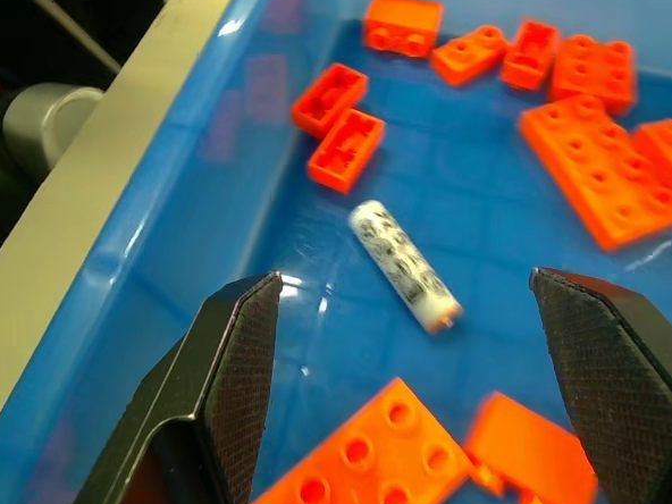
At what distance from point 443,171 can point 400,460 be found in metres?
0.113

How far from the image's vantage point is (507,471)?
0.117 meters

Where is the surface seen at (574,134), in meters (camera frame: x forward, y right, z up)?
(0.180, 0.097, 0.048)

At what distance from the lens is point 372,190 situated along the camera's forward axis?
0.179 metres

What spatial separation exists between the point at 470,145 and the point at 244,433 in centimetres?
15.9

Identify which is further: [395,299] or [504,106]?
[504,106]

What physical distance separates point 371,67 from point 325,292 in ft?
0.384

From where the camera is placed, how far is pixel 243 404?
0.071 m

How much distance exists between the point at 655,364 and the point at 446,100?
0.166m

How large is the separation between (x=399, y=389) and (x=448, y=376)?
21mm

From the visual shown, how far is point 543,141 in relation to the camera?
18.2 cm

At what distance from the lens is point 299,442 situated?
131 mm

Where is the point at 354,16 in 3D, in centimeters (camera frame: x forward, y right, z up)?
(22.3, 0.9, 11.8)

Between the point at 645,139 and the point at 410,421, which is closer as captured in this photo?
the point at 410,421

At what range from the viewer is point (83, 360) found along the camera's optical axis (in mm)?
88

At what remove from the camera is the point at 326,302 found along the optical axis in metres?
0.156

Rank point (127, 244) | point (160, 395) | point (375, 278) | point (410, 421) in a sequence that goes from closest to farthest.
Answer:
point (160, 395), point (127, 244), point (410, 421), point (375, 278)

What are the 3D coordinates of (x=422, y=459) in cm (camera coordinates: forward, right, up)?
(12.0, 2.3, -5.6)

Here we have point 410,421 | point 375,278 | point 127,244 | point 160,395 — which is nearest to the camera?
point 160,395

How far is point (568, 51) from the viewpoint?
0.664 feet

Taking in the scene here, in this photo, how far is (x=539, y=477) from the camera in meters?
0.117

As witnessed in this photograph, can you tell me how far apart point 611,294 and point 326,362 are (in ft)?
0.297

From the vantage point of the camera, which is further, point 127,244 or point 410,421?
point 410,421
